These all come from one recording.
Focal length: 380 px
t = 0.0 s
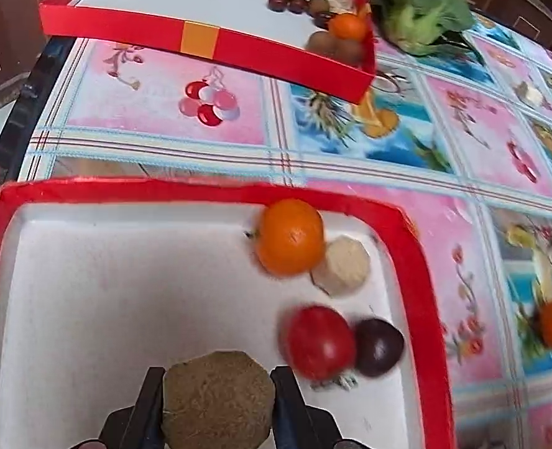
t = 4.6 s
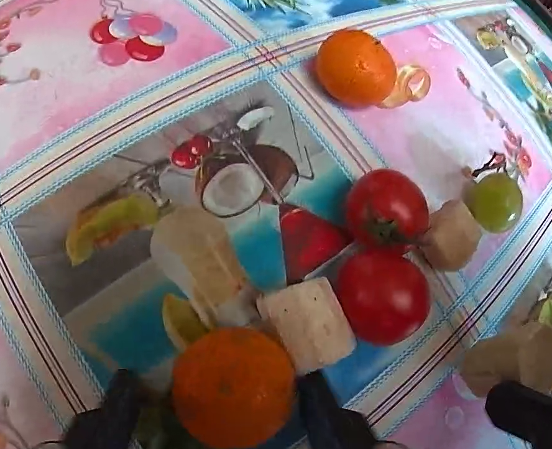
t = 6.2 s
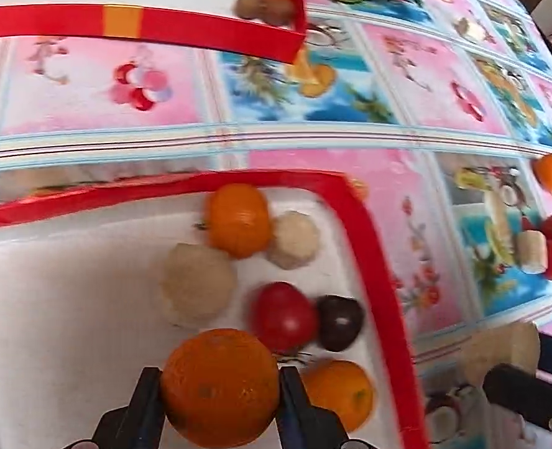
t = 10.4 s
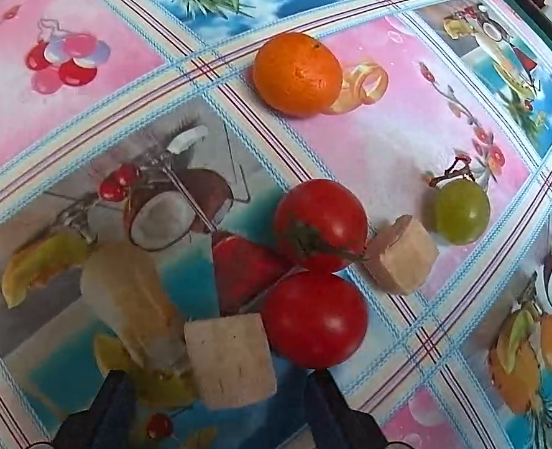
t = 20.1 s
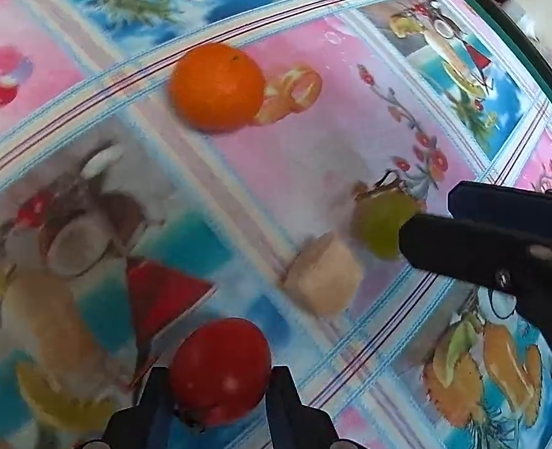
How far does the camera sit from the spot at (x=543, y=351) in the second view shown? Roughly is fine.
0.10 meters or so.

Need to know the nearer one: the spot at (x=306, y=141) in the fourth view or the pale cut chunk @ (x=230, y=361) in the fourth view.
the pale cut chunk @ (x=230, y=361) in the fourth view

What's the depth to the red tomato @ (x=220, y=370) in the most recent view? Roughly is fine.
0.10 meters or so.

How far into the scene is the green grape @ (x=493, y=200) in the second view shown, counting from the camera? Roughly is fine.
0.15 meters, roughly.

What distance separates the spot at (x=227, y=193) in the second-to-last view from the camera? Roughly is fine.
It's about 0.14 meters away.

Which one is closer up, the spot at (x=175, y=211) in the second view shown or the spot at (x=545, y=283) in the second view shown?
The spot at (x=175, y=211) in the second view shown is closest.

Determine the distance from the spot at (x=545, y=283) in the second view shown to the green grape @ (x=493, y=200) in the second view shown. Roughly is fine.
My estimate is 0.06 meters.

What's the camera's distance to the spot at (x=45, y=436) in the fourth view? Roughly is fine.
Around 0.10 meters.

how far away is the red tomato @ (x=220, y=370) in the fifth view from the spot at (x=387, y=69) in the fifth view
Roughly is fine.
Around 0.19 meters.

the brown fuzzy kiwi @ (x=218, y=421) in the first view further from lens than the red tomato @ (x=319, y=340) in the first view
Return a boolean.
False

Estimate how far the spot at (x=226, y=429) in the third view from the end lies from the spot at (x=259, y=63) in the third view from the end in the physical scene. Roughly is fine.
Close to 0.24 meters.

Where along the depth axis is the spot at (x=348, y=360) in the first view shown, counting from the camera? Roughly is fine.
Roughly 0.15 meters.

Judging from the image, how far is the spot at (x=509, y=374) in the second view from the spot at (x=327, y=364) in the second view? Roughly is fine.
It's about 0.06 meters.

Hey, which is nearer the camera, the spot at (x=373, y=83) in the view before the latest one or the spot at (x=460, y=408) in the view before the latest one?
The spot at (x=460, y=408) in the view before the latest one is closer.

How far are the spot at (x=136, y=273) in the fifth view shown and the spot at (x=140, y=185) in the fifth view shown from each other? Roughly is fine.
It comes to 0.03 meters.

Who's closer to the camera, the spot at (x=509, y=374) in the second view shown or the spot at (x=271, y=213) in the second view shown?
The spot at (x=509, y=374) in the second view shown is closer to the camera.

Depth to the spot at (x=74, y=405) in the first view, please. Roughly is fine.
It's about 0.13 meters away.

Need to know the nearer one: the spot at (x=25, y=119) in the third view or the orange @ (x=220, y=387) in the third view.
The orange @ (x=220, y=387) in the third view sits closer.

